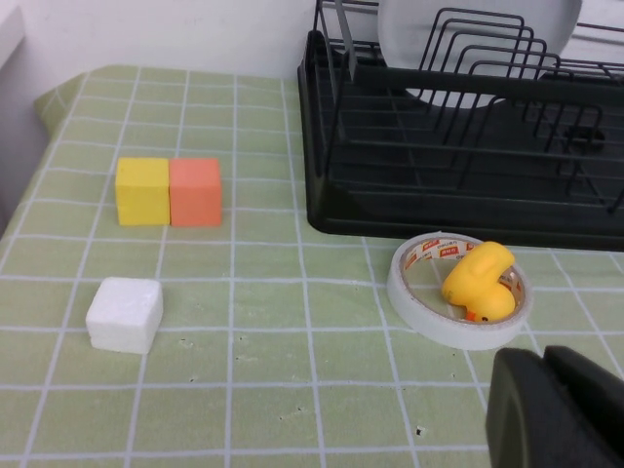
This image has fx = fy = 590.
the plate distance from viewpoint ... 613 mm.
width across the white cube ... 44 mm.
the rack range from camera ... 464 mm.
the white cube depth ... 341 mm.
